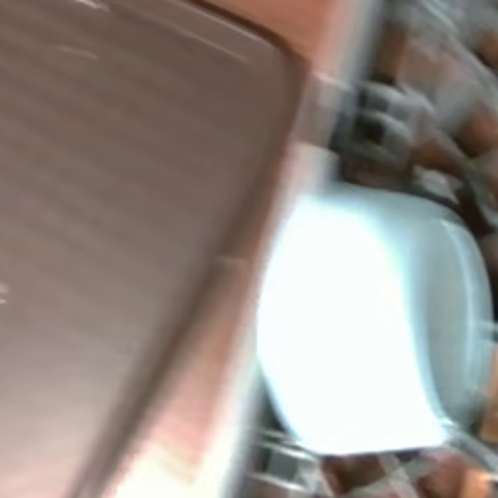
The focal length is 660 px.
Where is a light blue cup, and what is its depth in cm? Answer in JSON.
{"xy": [369, 314], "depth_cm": 24.4}
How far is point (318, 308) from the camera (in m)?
0.248
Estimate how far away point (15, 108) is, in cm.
40.7
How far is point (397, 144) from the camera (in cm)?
37.3
